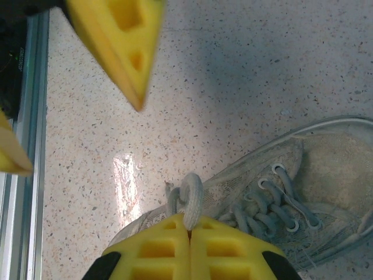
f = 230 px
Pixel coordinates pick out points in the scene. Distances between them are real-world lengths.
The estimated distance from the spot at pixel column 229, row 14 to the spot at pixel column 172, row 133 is 178mm.
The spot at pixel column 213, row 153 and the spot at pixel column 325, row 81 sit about 139mm from each other.
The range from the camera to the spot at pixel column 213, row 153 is 234mm.
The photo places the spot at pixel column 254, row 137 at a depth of 230mm.
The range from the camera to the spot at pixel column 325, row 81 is 235mm.
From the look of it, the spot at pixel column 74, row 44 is 340mm from the camera.
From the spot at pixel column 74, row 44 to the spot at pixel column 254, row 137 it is 297mm.
